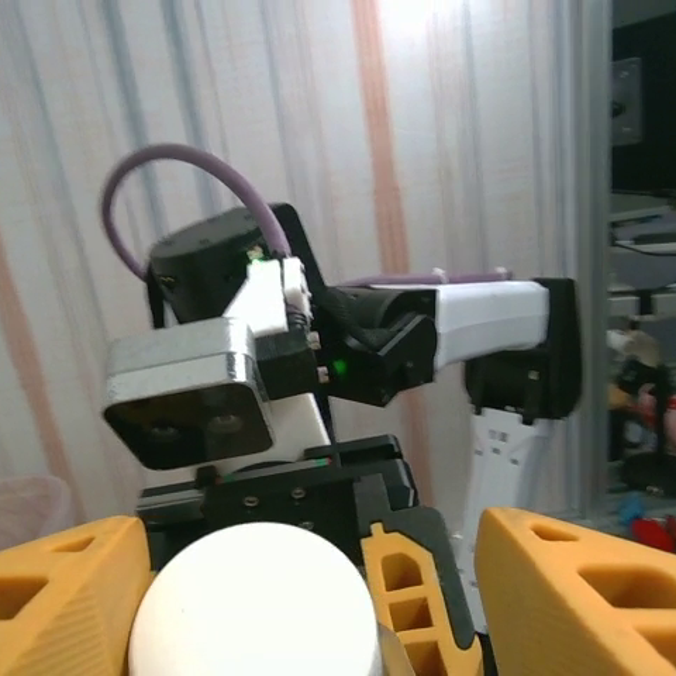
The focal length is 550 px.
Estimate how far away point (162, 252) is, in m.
0.234
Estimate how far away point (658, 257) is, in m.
0.785
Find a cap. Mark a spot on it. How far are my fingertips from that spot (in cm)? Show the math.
Where the fingertips would meet: at (307, 534), depth ≈ 9.4 cm
Cap: at (245, 606), depth ≈ 8.7 cm
Forward = object depth - fingertip depth = 8.7 - 9.4 = -0.7 cm
Right of the fingertips ≈ -1.0 cm
Down from the fingertips ≈ 0.9 cm
Distance = sqrt(forward^2 + right^2 + down^2) = sqrt((-0.7)^2 + (-1.0)^2 + 0.9^2) = 1.5 cm
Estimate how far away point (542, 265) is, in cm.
73.5
